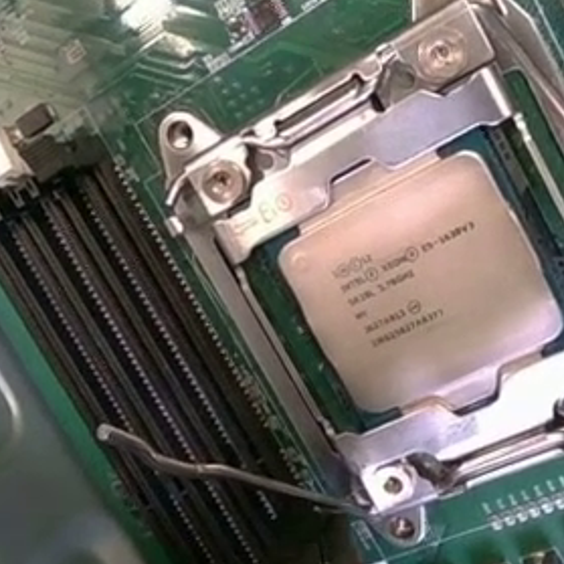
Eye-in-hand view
Tell me the width of the cpu in the real world. A rough figure will do. 4 centimetres
Tell me the distance from the viewpoint to the cpu. A rough figure will do. 15 centimetres
